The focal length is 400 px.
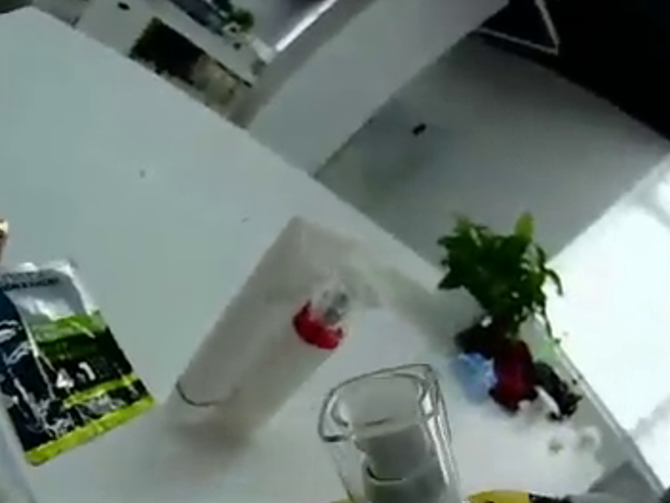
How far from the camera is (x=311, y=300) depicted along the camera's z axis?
26.6 cm

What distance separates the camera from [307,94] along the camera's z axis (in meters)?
2.67

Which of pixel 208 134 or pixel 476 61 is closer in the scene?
pixel 208 134

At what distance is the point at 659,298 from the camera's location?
5.572 ft

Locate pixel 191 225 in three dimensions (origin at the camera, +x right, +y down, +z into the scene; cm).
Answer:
(-19.6, -4.1, 52.5)

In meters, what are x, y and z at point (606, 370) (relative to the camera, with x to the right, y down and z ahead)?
(1.469, 0.606, 1.765)

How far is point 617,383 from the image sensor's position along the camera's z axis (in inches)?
66.73

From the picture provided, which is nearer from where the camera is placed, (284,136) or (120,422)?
(120,422)

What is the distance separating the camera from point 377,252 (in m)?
1.16

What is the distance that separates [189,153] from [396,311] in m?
0.55

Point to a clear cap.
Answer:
(391, 442)

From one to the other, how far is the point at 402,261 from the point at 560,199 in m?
1.60

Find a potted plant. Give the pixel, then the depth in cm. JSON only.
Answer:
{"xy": [505, 281], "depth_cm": 96.3}

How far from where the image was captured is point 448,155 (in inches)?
116.02

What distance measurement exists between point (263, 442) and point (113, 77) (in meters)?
0.79

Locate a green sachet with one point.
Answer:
(56, 361)

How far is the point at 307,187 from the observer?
1149mm

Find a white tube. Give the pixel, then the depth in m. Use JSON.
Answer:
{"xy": [265, 328], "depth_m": 0.252}

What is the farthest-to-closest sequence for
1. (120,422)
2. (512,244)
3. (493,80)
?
(493,80) > (512,244) > (120,422)

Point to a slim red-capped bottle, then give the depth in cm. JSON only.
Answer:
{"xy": [322, 319], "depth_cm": 27.2}

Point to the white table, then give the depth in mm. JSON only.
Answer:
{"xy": [109, 166], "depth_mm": 475}

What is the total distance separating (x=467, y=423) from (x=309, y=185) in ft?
2.63

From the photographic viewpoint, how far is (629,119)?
85.43 inches
